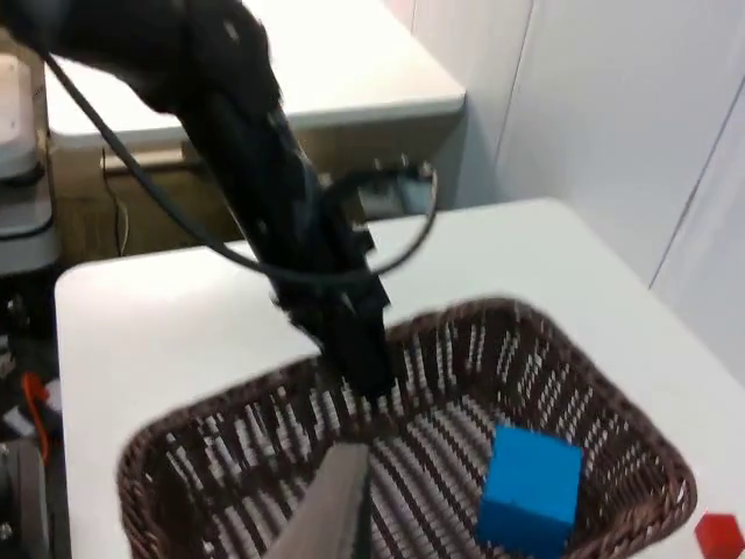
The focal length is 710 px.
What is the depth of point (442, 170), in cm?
137.2
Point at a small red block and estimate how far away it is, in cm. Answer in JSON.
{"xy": [717, 530], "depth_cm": 61.9}
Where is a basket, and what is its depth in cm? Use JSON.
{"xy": [215, 476], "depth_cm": 44.3}
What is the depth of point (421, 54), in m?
1.36
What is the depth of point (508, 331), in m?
0.50
